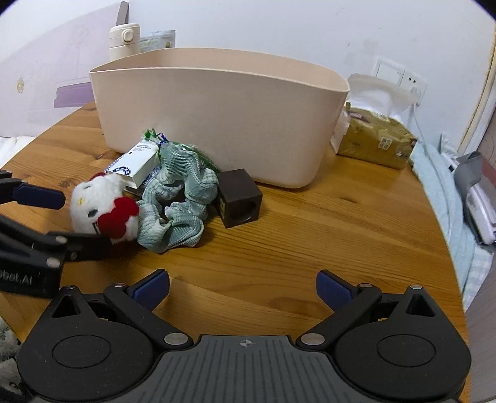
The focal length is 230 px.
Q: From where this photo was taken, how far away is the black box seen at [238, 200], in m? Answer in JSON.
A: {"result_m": 0.181}
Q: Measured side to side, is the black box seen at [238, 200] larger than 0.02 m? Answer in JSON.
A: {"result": true}
